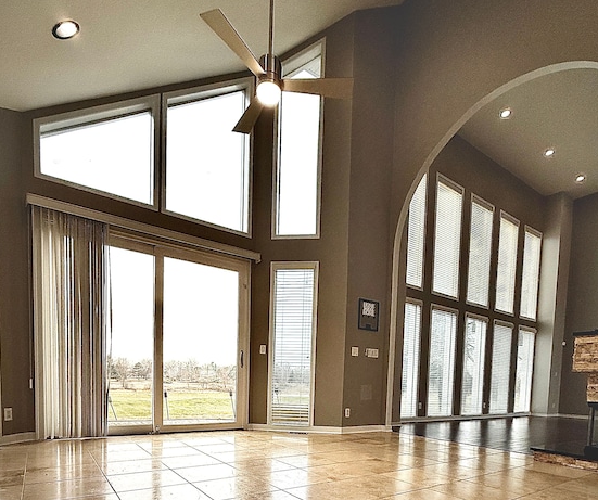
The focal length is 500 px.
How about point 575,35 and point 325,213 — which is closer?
point 575,35

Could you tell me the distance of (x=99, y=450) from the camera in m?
4.62

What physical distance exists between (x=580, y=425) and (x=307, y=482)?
728 cm

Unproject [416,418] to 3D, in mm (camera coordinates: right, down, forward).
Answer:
(1960, 2806, 8353)

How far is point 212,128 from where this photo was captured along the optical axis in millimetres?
6569

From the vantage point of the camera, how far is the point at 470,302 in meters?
9.83

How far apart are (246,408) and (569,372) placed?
864 cm

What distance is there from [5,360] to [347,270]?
3.73 metres

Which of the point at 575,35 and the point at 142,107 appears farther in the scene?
the point at 142,107

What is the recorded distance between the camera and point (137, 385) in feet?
18.6

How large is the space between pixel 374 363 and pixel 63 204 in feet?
13.5

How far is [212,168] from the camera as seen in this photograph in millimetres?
6545

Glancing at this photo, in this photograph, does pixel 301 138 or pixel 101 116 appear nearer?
pixel 101 116

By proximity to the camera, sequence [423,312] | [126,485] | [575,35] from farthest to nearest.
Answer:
[423,312] > [575,35] > [126,485]

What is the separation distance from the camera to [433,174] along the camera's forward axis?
8788 mm

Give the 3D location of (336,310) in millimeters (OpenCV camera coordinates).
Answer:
(473, 751, 6180)

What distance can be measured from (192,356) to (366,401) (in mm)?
2247

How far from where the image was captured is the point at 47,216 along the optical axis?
5037 mm

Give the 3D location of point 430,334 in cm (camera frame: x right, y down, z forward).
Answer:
(233, 150, 883)

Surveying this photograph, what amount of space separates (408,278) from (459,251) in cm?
174

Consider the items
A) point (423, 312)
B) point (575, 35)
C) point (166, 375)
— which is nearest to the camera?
point (575, 35)

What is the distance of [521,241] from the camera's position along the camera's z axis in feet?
36.8

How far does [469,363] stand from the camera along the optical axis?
32.0 feet
